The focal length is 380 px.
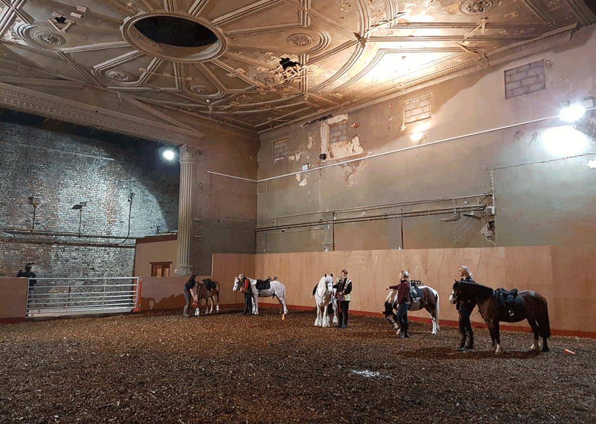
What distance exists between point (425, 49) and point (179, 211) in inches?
434

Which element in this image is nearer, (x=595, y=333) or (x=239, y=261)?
(x=595, y=333)

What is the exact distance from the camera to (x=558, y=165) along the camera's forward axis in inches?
408

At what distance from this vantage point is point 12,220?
51.1 feet

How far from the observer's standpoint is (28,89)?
41.1ft

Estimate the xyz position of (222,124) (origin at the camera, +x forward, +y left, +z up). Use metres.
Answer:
(17.62, 3.47, 4.04)

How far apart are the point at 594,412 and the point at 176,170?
20.2m

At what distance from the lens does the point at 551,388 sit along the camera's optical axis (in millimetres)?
4812

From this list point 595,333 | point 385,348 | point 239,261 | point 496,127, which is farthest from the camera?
point 239,261

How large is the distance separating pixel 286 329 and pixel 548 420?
6542mm

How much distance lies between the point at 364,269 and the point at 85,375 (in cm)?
934

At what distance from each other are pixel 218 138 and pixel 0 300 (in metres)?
10.1

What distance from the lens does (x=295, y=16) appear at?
33.2 feet

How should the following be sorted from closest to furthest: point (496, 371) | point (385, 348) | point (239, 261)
point (496, 371) < point (385, 348) < point (239, 261)

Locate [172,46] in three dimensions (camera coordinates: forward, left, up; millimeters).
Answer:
(11562, 3772, 5008)

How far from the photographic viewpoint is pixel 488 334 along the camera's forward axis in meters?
8.92

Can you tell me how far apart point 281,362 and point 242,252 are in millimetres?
12027

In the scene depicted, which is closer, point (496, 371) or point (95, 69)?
point (496, 371)

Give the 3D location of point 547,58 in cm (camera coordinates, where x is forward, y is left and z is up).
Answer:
(1092, -711, 437)

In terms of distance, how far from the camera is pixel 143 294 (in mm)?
13656

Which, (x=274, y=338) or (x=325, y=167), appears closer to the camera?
(x=274, y=338)

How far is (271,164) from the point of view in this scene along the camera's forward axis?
1841 centimetres

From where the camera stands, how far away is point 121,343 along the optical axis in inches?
307
